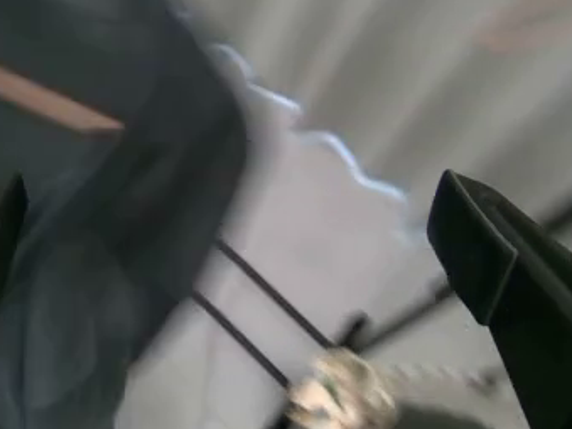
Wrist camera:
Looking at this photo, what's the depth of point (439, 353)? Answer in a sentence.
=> The camera sees point (439, 353) at a depth of 4.6 feet.
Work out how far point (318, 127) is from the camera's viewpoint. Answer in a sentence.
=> Along the camera's viewing axis, point (318, 127) is 5.2 feet out.
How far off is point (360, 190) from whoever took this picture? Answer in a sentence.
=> Relative to the camera, point (360, 190) sits at a depth of 5.1 feet.
